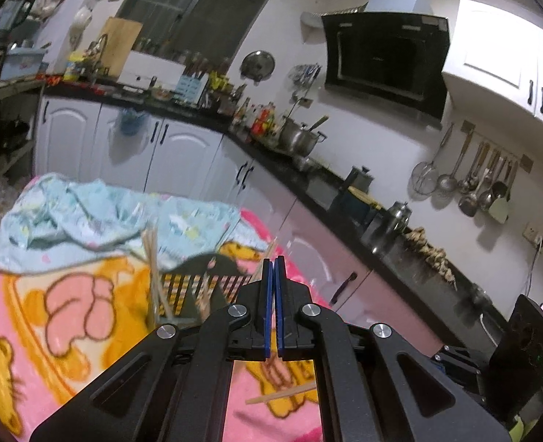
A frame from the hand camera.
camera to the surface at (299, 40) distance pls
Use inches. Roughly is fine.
64 in.
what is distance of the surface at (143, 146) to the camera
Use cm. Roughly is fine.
114 cm.
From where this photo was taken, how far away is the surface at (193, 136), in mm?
1276 mm.
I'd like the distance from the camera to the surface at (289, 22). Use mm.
1480 mm.
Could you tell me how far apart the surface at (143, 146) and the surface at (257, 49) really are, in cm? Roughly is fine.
130 cm.
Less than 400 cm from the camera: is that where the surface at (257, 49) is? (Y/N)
Y.
